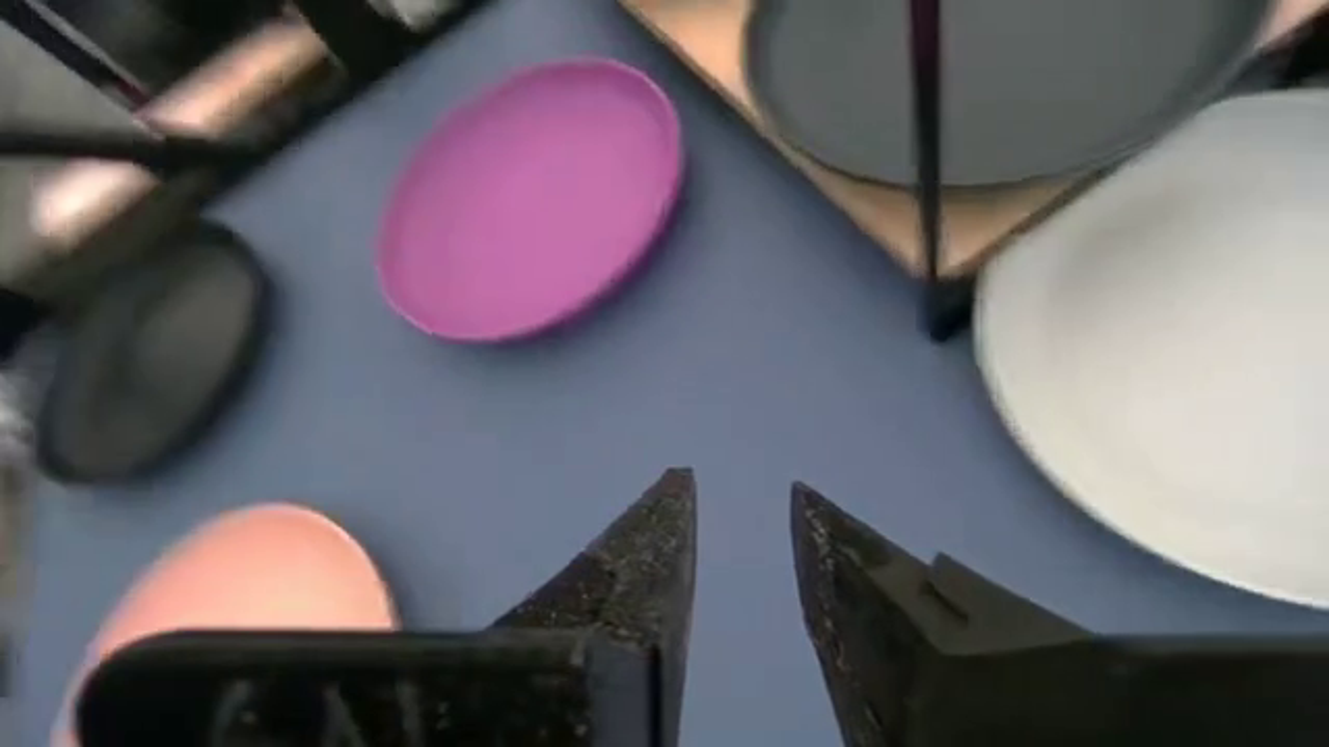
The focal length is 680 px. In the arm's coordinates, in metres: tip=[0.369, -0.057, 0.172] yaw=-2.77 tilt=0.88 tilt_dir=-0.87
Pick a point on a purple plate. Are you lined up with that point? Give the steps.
Purple plate: pixel (536, 187)
Where the gripper would land if lowered vertically: (862, 621)
Gap right in the image ≈ -0.157 m
Gap up in the image ≈ 0.248 m
Image right, in the arm's axes = (cos(yaw), sin(yaw)) = (cos(-2.77), sin(-2.77)) = (-0.932, -0.363)
Image up, in the arm's axes = (-sin(yaw), cos(yaw)) = (0.363, -0.932)
Move = gap right × image right + gap up × image up = -0.157 × (-0.932, -0.363) + 0.248 × (0.363, -0.932) = (0.236, -0.174) m
Target = tip + move = (0.369, -0.057) + (0.236, -0.174) = (0.605, -0.231) m
Length of the move = √(0.236² + (-0.174)²) = 0.293 m
Lined up (within 0.02 m)? 0.293 ≥ 0.02, so no
